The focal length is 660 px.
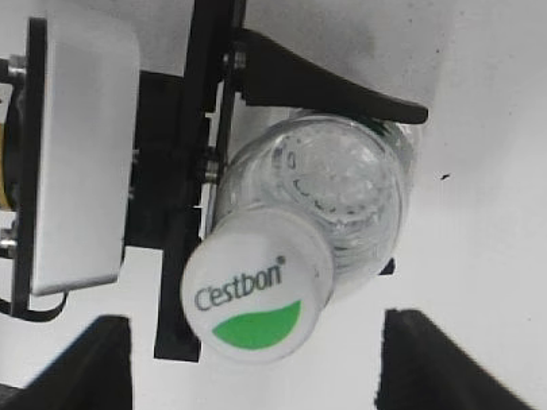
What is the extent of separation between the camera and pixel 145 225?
0.23 meters

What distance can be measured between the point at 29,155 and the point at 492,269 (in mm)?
217

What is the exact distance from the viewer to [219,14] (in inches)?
9.12

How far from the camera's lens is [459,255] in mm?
305

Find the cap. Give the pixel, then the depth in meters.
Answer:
(250, 296), 0.142 meters

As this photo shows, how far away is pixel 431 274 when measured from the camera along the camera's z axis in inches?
12.23

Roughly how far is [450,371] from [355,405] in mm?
258

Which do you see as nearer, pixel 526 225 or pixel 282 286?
pixel 282 286

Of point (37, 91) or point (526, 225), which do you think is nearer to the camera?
point (37, 91)

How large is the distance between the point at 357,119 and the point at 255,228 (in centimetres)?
10.2

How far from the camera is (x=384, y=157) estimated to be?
212 mm

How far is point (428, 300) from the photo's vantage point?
314mm

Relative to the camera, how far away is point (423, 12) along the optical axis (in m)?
0.28

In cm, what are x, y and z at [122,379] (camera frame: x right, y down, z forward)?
(-2.5, 2.9, 11.0)

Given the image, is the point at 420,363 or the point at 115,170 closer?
the point at 420,363

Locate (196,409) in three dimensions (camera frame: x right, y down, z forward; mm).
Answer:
(-42, 112, 361)

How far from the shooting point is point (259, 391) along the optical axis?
1.148 ft

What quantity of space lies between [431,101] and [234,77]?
0.338ft
